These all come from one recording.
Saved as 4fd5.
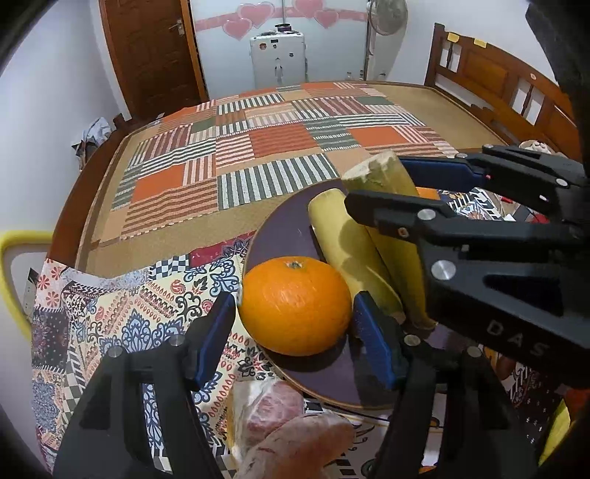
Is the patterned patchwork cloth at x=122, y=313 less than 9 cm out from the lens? Nope
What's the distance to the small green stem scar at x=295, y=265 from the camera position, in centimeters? The range from the camera to the small green stem scar at x=295, y=265 is 11.5 cm.
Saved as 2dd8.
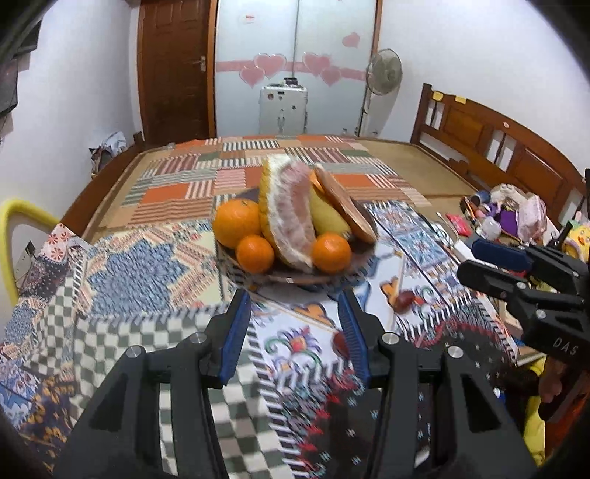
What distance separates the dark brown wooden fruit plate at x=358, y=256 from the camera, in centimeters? The z-distance from the camera to the dark brown wooden fruit plate at x=358, y=256 is 23.5 cm.
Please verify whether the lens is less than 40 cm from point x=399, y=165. Nope
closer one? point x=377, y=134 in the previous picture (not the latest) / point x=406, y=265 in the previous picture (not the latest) Between point x=377, y=134 in the previous picture (not the latest) and point x=406, y=265 in the previous picture (not the latest), the one that comes first in depth is point x=406, y=265 in the previous picture (not the latest).
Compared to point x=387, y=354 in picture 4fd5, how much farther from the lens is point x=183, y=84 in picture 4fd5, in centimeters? Point x=183, y=84 in picture 4fd5 is farther from the camera than point x=387, y=354 in picture 4fd5 by 167.4 cm.
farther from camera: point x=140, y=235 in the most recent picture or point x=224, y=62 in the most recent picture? Seen from the camera, of point x=140, y=235 in the most recent picture and point x=224, y=62 in the most recent picture the further one is point x=224, y=62 in the most recent picture.
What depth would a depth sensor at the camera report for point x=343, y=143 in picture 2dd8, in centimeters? Looking through the camera, point x=343, y=143 in picture 2dd8 is about 122.7 cm away.
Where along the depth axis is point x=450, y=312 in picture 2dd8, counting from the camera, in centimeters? Looking through the camera, point x=450, y=312 in picture 2dd8 is about 20.3 cm away.
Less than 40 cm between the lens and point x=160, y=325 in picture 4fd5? Yep
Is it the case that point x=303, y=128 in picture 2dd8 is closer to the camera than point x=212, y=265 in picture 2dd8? Nope
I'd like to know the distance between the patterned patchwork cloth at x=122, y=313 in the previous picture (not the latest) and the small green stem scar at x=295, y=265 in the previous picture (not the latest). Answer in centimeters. The straight-line distance between the patterned patchwork cloth at x=122, y=313 in the previous picture (not the latest) and the small green stem scar at x=295, y=265 in the previous picture (not the latest) is 18.8 cm.
